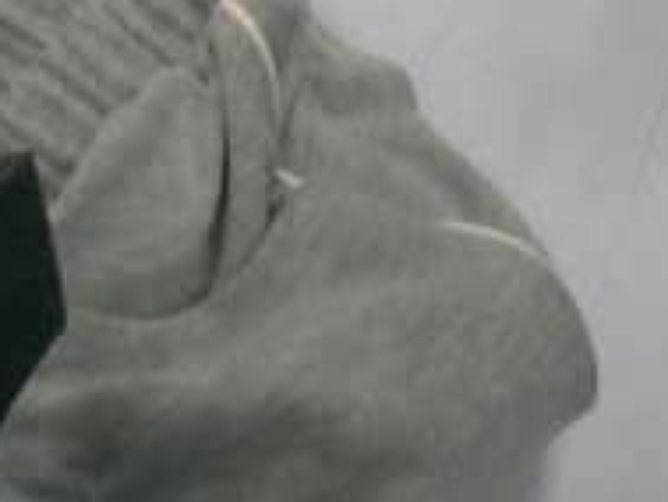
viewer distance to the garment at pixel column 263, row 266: 150 mm
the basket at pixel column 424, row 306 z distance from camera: no basket visible
